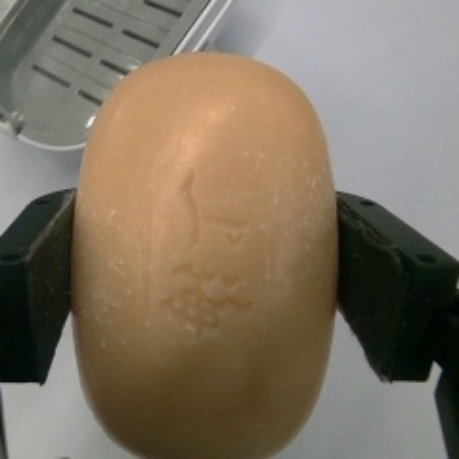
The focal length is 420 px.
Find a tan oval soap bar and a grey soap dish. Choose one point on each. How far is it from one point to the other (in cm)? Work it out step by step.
Tan oval soap bar: at (205, 226), depth ≈ 8.2 cm
Grey soap dish: at (46, 52), depth ≈ 18.9 cm
Gap across the image ≈ 10.3 cm
Depth gap = 18.9 - 8.2 = 10.7 cm
Total distance = √(gap across the image² + depth gap²) = √(10.3² + 10.7²) = 14.9 cm
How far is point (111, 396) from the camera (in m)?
0.09
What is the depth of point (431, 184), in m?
0.20
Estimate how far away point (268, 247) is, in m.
0.08
